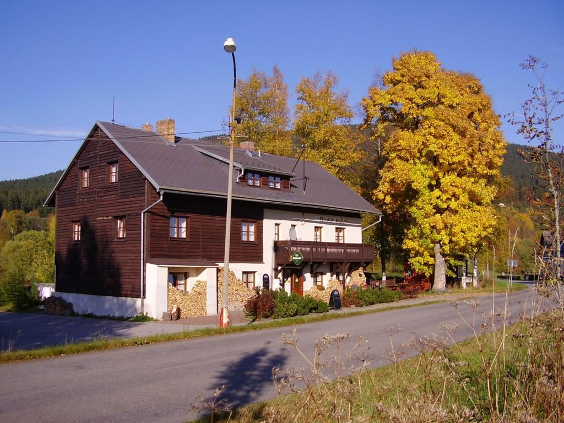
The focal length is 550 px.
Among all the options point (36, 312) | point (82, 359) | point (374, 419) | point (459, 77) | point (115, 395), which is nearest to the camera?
point (374, 419)

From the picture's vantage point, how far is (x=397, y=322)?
20.0m

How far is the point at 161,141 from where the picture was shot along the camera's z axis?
2947 cm

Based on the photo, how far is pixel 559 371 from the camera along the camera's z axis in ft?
15.3

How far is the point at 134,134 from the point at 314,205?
424 inches

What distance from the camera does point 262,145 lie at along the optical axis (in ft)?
154

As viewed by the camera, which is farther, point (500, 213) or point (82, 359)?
point (500, 213)

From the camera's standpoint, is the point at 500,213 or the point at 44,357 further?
the point at 500,213

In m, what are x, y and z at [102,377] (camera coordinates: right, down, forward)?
(-3.58, 3.32, 10.91)

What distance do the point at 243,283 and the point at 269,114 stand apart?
2449 centimetres

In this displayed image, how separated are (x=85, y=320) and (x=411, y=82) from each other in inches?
1000

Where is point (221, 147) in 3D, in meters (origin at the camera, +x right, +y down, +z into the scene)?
(-3.67, -3.87, 33.00)

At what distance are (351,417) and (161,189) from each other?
20.5m

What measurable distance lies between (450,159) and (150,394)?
28403 millimetres

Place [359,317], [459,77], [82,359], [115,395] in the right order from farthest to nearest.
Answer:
[459,77], [359,317], [82,359], [115,395]

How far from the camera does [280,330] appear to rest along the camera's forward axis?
1883 centimetres

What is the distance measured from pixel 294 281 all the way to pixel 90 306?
11.2 metres

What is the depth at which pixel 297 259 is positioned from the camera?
29.3m

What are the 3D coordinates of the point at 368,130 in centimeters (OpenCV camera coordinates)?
(697, -648, 4391)

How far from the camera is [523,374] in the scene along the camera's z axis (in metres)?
5.07

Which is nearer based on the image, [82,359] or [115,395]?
[115,395]

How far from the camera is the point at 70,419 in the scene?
25.7 feet

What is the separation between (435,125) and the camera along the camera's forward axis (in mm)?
34438
